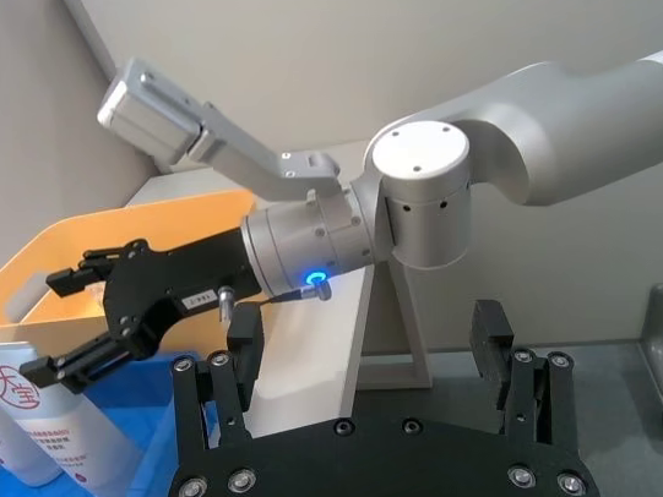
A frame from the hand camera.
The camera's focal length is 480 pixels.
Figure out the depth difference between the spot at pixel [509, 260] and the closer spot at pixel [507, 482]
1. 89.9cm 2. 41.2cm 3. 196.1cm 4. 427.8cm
1. 89.9cm
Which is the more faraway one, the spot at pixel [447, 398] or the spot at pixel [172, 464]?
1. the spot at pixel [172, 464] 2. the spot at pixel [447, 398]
2. the spot at pixel [447, 398]
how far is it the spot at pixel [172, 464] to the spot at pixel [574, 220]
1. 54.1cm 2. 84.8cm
2. 84.8cm
